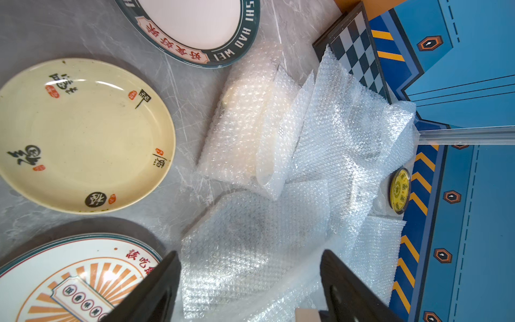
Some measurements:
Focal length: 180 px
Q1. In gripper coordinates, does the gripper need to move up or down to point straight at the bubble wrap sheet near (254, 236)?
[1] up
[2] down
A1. [2]

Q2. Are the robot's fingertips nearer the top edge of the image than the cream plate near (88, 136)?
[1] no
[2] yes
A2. [1]

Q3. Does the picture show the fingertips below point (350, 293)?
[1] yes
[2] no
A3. [2]

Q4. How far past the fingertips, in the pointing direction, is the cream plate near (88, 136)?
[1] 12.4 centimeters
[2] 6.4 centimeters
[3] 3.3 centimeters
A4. [1]

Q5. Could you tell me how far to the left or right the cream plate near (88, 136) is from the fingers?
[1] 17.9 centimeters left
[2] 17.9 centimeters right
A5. [1]

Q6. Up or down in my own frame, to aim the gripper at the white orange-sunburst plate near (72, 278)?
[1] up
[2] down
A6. [2]

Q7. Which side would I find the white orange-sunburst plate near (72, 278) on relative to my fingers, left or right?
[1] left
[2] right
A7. [1]

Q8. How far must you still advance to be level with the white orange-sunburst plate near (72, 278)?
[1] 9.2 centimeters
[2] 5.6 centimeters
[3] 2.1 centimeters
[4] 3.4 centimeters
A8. [2]

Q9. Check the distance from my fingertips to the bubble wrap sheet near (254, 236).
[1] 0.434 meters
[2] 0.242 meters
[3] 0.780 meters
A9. [2]

